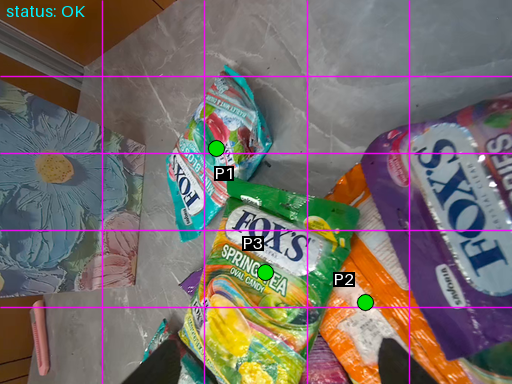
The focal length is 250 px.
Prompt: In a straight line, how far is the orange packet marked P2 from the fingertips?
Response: About 9.5 cm from the orange packet marked P2.

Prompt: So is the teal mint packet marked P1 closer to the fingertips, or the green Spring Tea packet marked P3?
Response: closer: the green Spring Tea packet

